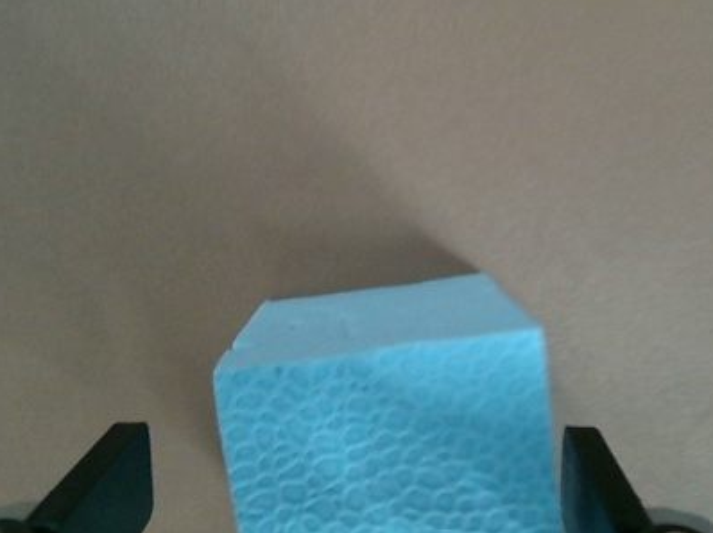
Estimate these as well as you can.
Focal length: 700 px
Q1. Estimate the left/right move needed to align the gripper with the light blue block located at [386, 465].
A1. right by 0.3 inches

